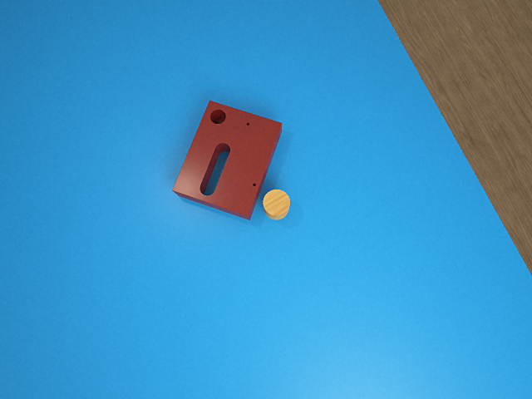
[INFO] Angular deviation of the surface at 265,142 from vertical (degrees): 90
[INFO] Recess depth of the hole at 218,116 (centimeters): 2.9
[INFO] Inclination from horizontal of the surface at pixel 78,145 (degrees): 0
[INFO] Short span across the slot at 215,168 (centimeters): 2.6
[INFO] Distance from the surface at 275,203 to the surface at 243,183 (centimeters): 6.2
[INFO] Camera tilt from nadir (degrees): 13
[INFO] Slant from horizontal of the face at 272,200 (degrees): 0
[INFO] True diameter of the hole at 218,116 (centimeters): 2.7
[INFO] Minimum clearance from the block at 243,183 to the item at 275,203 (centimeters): 1.4
